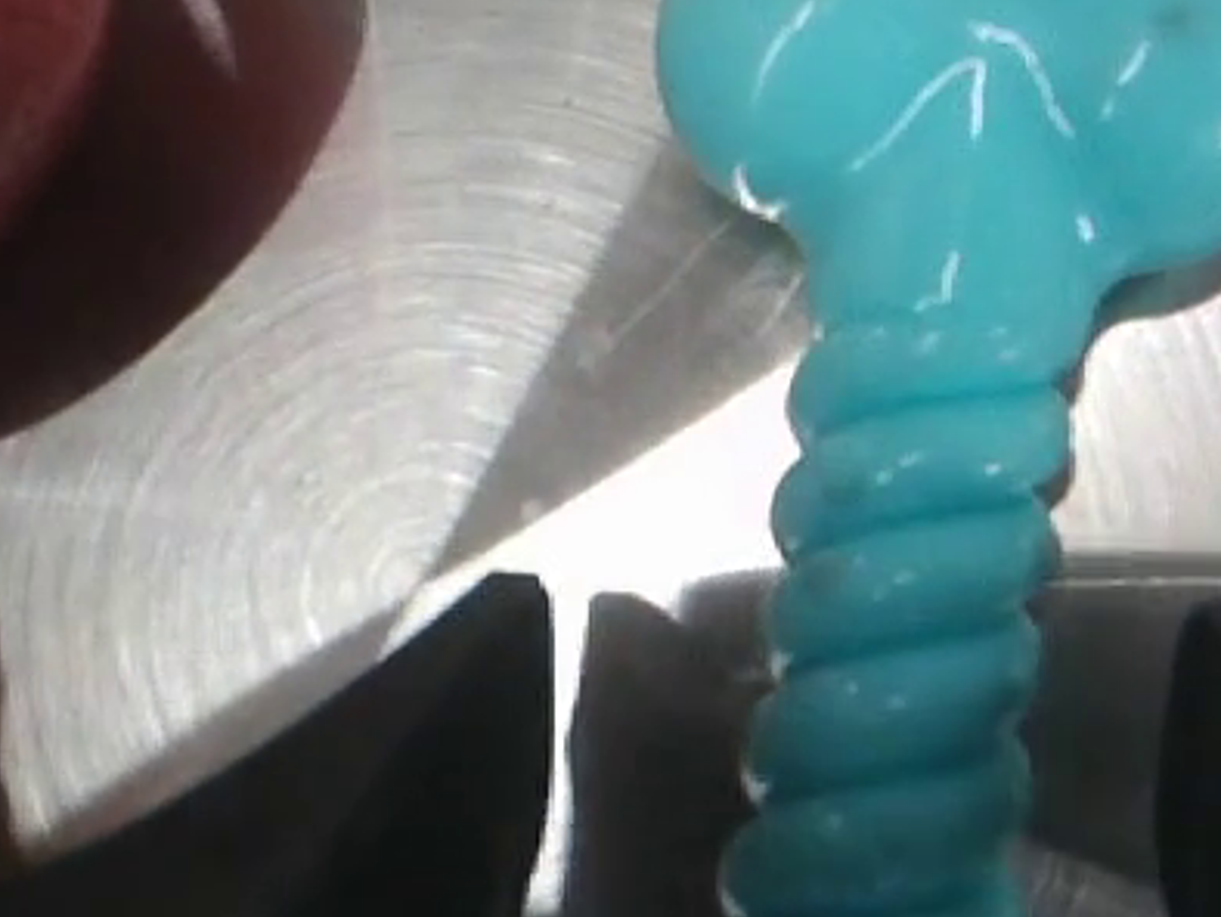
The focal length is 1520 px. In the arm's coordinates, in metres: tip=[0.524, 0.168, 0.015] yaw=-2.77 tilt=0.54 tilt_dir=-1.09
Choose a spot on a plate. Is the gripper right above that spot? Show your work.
Plate: at (382, 308)
Where the gripper would land: (850, 744)
Gap right in the image ≈ -0.048 m
Gap up in the image ≈ 0.038 m
Image right, in the arm's axes = (cos(yaw), sin(yaw)) = (cos(-2.77), sin(-2.77)) = (-0.932, -0.363)
Image up, in the arm's axes = (-sin(yaw), cos(yaw)) = (0.363, -0.932)
Move = gap right × image right + gap up × image up = -0.048 × (-0.932, -0.363) + 0.038 × (0.363, -0.932) = (0.059, -0.018) m
New position = tip + move = (0.524, 0.168) + (0.059, -0.018) = (0.583, 0.150) m
Distance to move = √(0.059² + (-0.018)²) = 0.062 m
Lined up (within 0.02 m)? 0.062 ≥ 0.02, so no
